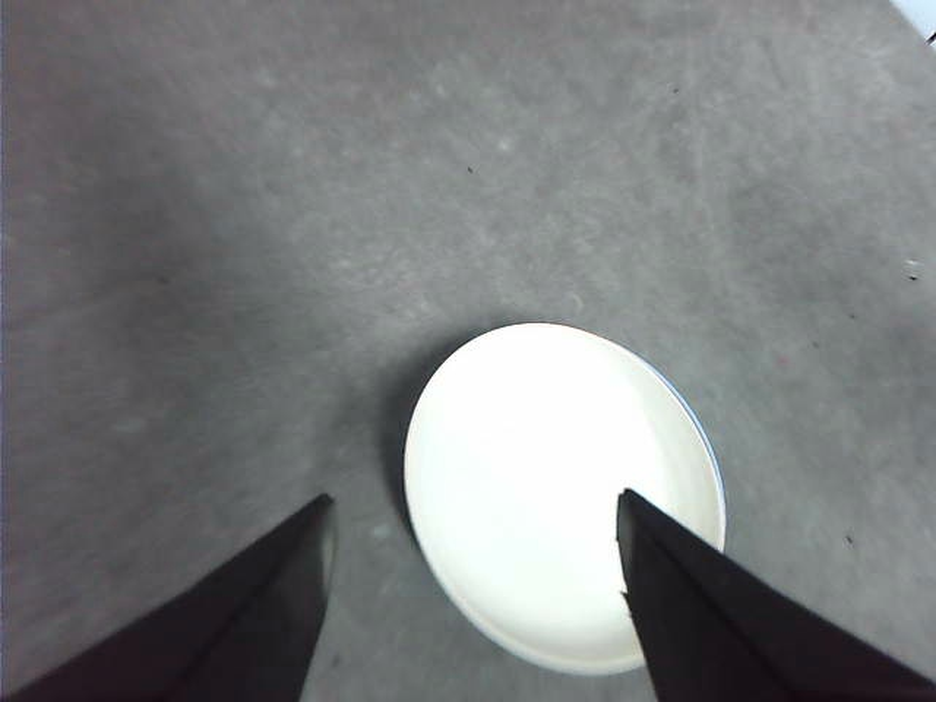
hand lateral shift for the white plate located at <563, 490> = 0.052 meters to the right.
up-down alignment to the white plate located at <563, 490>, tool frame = 0.154 meters down.
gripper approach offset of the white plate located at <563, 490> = 0.251 meters.
